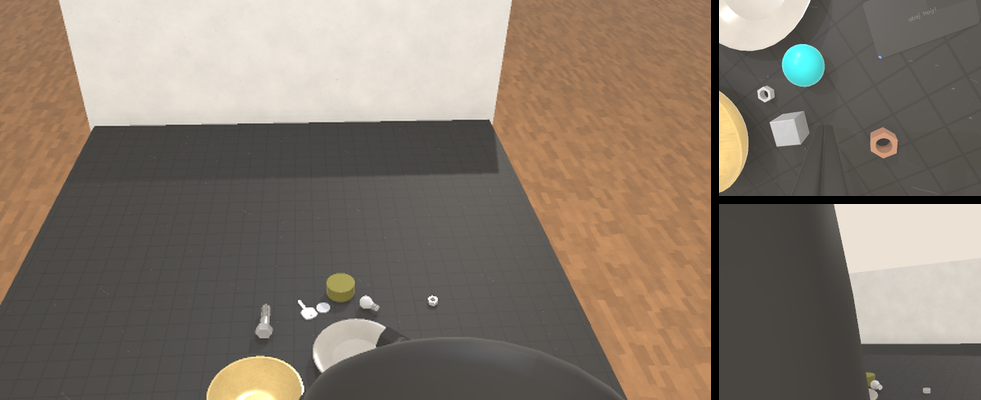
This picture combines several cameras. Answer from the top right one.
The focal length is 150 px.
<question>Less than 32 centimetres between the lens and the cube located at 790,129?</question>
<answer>yes</answer>
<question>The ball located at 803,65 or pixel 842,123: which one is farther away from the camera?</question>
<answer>pixel 842,123</answer>
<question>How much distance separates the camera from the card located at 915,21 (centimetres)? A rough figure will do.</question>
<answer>around 14 centimetres</answer>
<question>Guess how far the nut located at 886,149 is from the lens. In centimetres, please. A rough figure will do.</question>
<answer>around 16 centimetres</answer>
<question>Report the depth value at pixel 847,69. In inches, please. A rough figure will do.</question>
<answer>around 6 inches</answer>
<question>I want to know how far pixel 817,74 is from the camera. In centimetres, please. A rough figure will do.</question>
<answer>around 13 centimetres</answer>
